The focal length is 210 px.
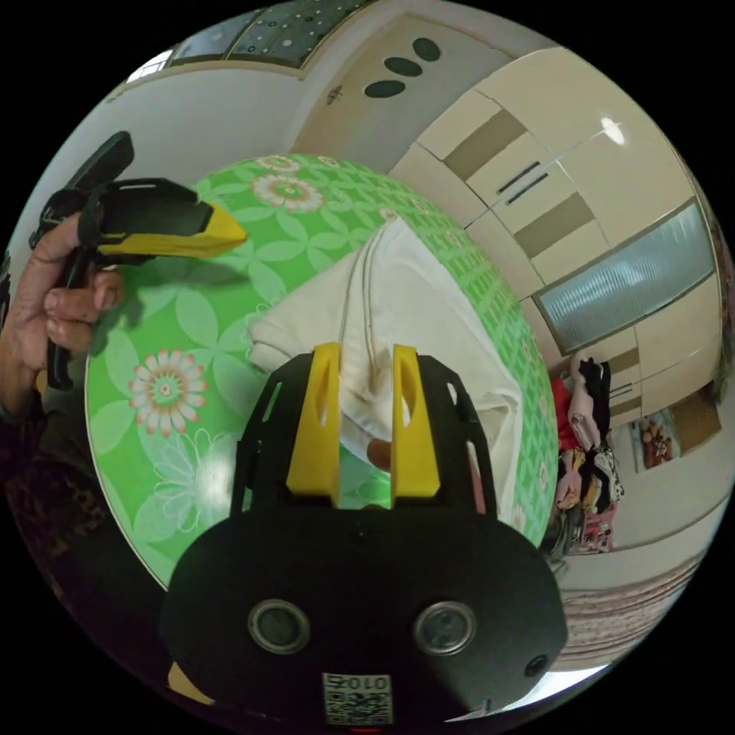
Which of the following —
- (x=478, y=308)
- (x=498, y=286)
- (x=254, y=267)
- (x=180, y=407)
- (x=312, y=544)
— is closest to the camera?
(x=312, y=544)

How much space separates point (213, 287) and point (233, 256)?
0.047 meters

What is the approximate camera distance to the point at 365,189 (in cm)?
39.2

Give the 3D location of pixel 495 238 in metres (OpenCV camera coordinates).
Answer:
(0.635, -0.676, 0.813)

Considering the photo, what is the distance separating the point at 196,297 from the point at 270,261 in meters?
0.091

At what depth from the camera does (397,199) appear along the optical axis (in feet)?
1.500

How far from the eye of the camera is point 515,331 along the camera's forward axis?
0.595 m

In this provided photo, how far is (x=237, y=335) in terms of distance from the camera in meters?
0.164

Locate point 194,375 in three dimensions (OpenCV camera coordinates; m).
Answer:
(-0.137, 0.000, 0.136)

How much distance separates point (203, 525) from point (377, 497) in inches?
6.06

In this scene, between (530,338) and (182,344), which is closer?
(182,344)

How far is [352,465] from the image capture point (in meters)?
0.186

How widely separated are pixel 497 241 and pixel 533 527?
3.814 feet

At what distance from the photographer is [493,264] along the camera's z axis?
0.754m

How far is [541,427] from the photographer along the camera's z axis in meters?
0.500

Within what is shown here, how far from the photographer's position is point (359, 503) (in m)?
0.176

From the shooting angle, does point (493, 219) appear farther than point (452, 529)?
Yes

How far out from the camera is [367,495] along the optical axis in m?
0.183

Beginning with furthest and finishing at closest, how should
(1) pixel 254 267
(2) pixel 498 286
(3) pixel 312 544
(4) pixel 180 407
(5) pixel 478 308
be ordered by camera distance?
(2) pixel 498 286 > (5) pixel 478 308 > (1) pixel 254 267 > (4) pixel 180 407 > (3) pixel 312 544

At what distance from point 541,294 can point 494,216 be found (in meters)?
0.475

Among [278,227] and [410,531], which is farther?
[278,227]

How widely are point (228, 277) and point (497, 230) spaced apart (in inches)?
45.53

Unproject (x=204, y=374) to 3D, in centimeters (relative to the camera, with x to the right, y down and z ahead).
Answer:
(-13.0, -0.1, 14.1)
